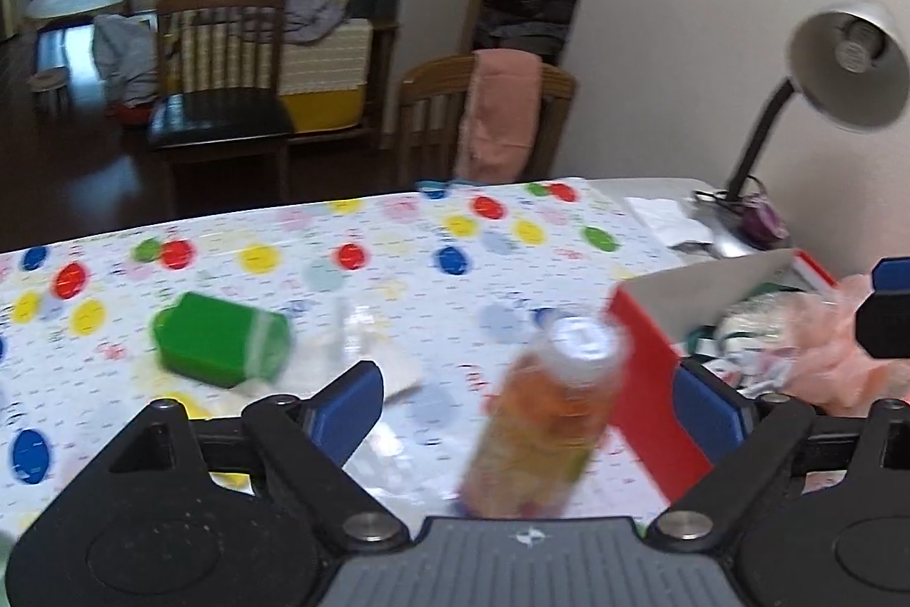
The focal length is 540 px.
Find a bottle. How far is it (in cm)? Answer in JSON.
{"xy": [545, 408], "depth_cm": 24.9}
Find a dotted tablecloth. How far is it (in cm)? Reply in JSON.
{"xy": [392, 237], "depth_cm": 56.9}
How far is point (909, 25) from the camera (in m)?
0.600
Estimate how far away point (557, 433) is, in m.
0.251
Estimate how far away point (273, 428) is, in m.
0.082
